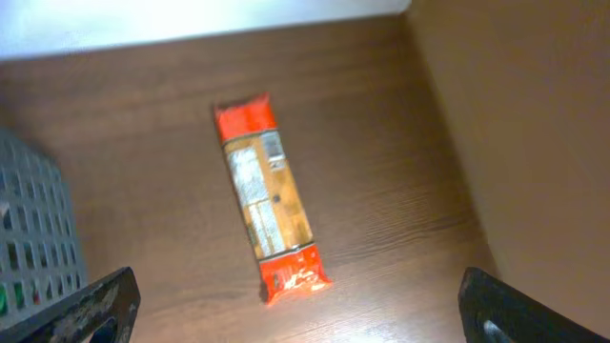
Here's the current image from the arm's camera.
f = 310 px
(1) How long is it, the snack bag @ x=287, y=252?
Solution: 0.288 metres
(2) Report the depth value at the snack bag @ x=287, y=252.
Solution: 0.431 metres
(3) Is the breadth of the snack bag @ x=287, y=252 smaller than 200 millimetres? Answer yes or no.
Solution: Yes
